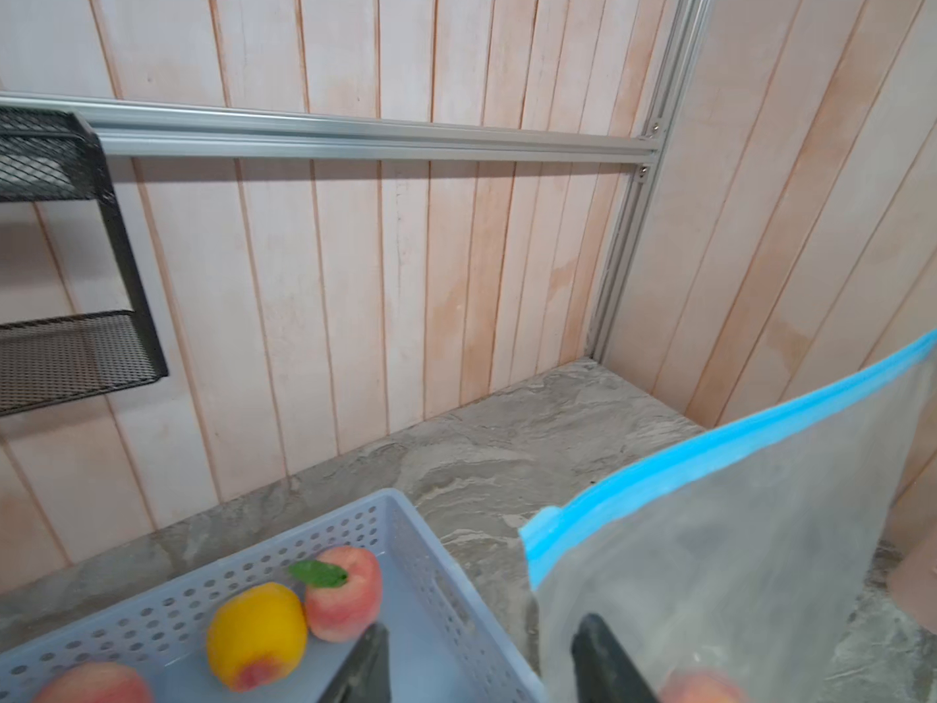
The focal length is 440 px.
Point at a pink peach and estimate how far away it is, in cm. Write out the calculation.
Position in the image: (340, 610)
Opposite edges: (305, 594), (381, 594)
Apparent size = 381 - 305 = 76 px
Real size: about 6.4 cm
Depth = focal length * real size / apparent size = 440 * 6.4 / 76 = 37.1 cm
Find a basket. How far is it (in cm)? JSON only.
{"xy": [467, 692], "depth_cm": 38.8}
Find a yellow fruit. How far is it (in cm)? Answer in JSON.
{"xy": [256, 634], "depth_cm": 34.7}
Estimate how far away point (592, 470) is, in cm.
63.3
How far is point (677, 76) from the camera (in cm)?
65.4
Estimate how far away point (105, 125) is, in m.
0.303
